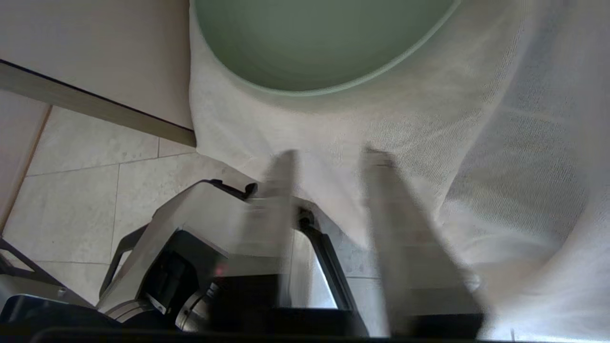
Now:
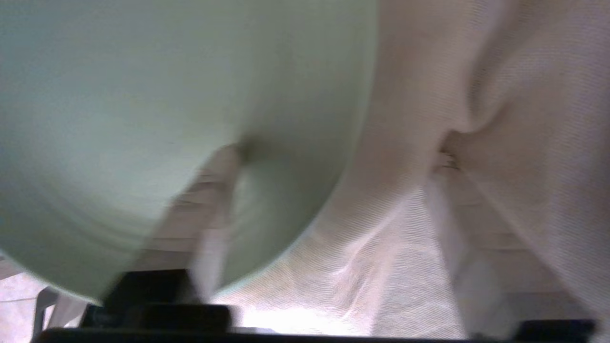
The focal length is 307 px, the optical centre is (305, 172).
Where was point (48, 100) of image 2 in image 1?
out of view
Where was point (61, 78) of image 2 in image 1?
out of view
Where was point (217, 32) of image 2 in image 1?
out of view
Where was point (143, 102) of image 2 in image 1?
out of view
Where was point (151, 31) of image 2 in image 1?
out of view
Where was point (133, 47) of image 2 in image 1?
out of view
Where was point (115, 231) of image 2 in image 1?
[293, 61]
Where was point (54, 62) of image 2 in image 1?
out of view
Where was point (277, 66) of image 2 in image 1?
out of view
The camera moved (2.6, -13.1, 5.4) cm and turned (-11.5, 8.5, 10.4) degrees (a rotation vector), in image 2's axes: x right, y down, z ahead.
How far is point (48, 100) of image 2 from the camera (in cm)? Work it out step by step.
Match in image 1: out of view, so can't triangulate
Estimated depth: about 11.9 cm
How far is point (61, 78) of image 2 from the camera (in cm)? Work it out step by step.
Match in image 1: out of view, so can't triangulate
Estimated depth: about 11.6 cm
